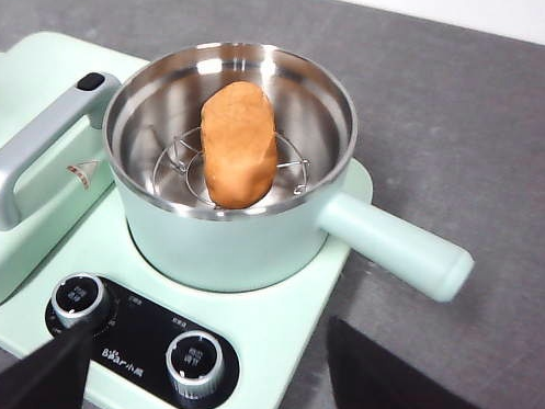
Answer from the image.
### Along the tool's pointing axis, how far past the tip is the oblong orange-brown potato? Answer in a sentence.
The approach-axis offset between the TCP and the oblong orange-brown potato is 18.9cm.

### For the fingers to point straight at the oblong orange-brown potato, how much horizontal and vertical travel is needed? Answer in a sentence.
Getting the TCP in line with the oblong orange-brown potato takes 1.9cm to the right and 0.5cm up.

